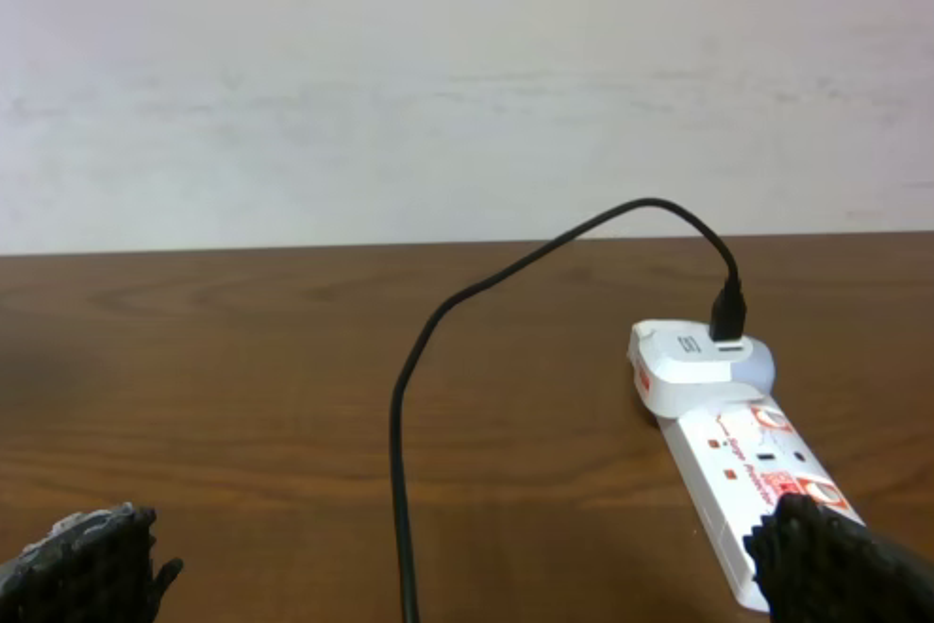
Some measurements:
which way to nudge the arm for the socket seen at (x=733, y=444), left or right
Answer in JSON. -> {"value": "right"}
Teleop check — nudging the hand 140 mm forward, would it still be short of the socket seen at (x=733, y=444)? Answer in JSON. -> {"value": true}
